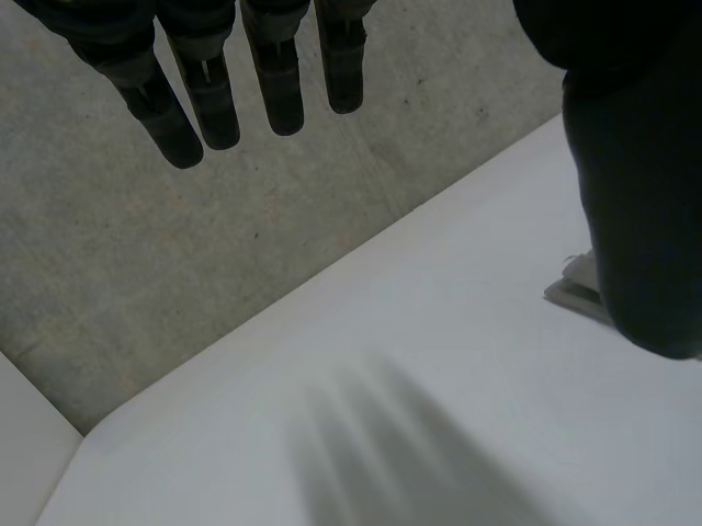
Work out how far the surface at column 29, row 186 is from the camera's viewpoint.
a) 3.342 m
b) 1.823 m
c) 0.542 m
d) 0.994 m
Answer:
c
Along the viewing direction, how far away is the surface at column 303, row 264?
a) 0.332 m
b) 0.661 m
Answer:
b
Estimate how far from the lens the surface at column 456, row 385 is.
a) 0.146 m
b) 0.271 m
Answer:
b
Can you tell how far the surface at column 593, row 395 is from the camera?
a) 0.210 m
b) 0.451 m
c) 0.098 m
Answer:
a
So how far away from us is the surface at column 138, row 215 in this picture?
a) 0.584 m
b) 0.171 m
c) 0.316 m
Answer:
a
